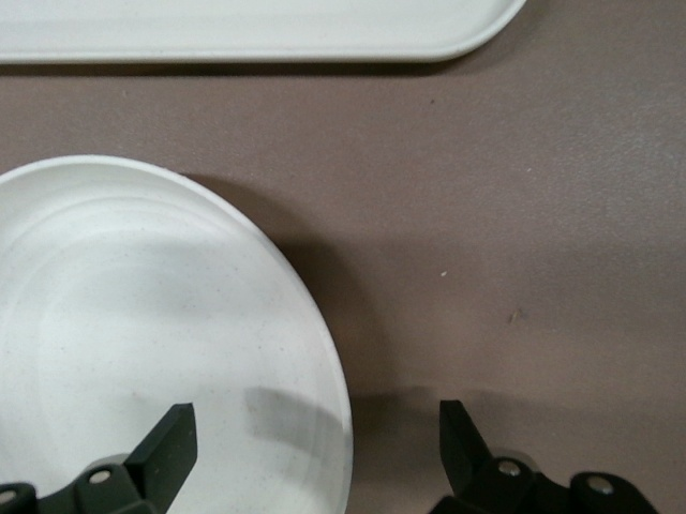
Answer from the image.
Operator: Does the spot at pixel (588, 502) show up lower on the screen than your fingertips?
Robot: yes
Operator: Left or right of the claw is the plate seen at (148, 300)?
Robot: left
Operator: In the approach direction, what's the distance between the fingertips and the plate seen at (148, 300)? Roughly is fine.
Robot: approximately 2 cm
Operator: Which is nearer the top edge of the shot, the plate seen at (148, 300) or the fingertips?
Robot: the plate seen at (148, 300)
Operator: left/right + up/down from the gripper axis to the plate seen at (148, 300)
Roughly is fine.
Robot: left 7 cm; up 4 cm
